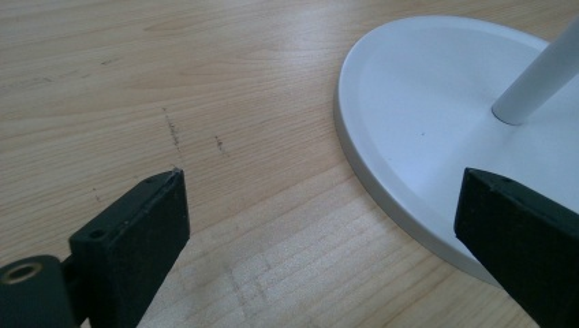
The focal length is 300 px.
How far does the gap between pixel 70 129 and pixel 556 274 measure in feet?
0.656

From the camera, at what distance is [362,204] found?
14.7 cm

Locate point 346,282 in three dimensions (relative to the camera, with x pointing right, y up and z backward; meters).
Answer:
(0.025, -0.050, -0.125)

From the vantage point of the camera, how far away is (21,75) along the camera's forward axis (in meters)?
0.174

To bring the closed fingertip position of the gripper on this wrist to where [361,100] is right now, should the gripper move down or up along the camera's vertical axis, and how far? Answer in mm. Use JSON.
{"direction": "up", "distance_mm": 44}

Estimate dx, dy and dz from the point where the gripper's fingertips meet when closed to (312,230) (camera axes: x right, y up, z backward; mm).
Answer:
(0, -24, -25)

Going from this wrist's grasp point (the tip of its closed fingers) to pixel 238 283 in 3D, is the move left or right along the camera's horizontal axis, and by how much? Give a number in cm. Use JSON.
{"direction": "left", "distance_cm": 3.1}

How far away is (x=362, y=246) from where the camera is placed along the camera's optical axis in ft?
0.443

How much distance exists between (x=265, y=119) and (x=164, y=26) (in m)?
0.114

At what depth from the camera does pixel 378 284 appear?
0.126m

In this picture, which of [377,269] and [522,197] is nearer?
[522,197]

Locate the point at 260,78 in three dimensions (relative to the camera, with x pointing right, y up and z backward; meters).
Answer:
(-0.018, 0.055, -0.191)

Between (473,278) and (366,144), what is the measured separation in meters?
0.078

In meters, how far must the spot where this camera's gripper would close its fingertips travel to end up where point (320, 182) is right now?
0.040

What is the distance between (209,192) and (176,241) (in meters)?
0.060

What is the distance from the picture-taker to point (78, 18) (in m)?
0.210

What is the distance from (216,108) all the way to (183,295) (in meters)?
0.102

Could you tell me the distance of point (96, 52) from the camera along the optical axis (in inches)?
7.53

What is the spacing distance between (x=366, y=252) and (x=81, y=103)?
173 millimetres

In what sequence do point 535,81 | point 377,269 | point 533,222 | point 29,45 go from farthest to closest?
point 29,45 > point 535,81 > point 377,269 > point 533,222

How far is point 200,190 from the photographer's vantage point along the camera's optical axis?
14.3 centimetres

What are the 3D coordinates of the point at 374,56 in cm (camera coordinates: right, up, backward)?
(5.8, 7.1, -19.6)

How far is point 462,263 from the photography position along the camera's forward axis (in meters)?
0.130

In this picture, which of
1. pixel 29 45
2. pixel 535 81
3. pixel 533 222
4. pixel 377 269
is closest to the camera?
pixel 533 222

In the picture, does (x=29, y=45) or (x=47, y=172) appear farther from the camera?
(x=29, y=45)

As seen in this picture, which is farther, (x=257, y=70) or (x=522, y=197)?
(x=257, y=70)

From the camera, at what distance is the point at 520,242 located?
0.217ft
